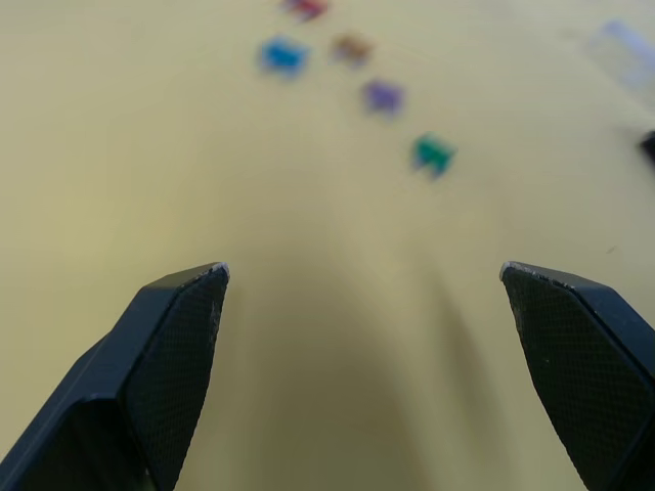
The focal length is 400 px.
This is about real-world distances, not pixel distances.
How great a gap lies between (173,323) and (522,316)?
0.245 ft

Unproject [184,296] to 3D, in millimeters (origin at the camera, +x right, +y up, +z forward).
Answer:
(-26, -9, 73)

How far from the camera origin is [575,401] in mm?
72

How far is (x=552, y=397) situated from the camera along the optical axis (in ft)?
0.265

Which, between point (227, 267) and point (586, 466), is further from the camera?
point (227, 267)

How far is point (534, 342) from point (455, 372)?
0.037 m

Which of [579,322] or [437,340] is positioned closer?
[579,322]

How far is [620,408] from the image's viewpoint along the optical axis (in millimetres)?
61

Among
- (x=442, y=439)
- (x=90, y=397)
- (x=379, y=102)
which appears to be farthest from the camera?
(x=379, y=102)

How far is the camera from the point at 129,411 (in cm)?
5.6

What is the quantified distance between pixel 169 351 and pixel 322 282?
0.060 m

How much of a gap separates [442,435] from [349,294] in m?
0.046

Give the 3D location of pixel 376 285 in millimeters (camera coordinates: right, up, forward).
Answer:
(15, -12, 129)

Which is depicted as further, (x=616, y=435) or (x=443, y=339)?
(x=443, y=339)

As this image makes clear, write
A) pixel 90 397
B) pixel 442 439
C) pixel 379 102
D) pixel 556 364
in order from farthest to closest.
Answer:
pixel 379 102 → pixel 442 439 → pixel 556 364 → pixel 90 397

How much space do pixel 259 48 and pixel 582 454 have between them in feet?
0.612

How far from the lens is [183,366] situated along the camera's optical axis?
0.243 feet

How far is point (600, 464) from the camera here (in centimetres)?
6.5

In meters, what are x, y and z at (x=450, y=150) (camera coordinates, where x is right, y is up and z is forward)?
(0.055, 0.043, 0.178)

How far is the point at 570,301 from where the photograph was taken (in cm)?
7.2

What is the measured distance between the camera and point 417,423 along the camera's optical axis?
0.107m

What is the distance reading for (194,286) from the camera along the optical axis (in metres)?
0.079

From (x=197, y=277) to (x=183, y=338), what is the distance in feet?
0.045
